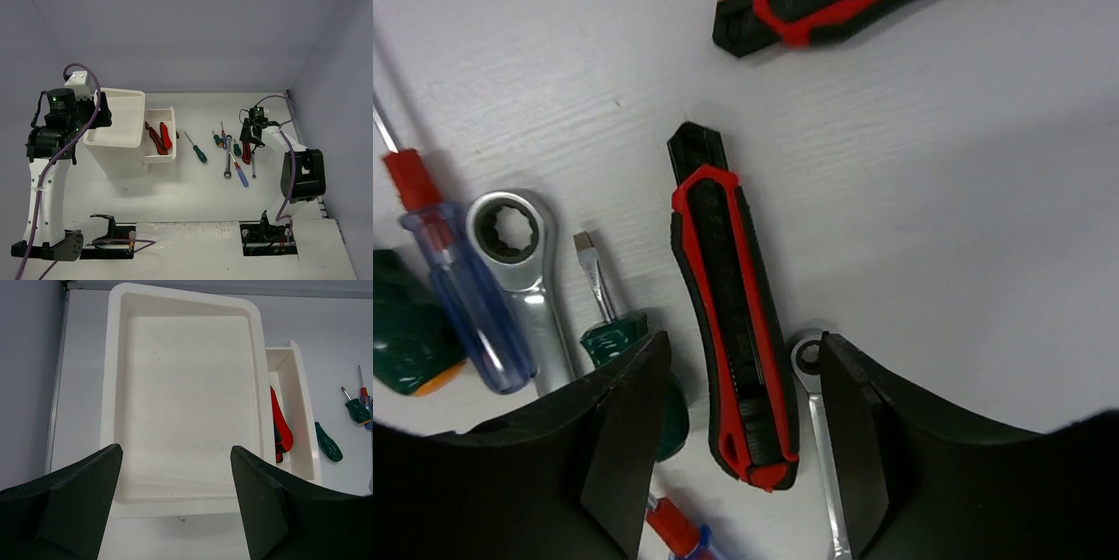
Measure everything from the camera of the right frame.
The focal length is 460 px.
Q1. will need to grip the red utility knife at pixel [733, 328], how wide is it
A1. 3.0 centimeters

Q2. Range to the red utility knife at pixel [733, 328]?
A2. 17.6 centimeters

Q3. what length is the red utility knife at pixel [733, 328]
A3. 15.3 centimeters

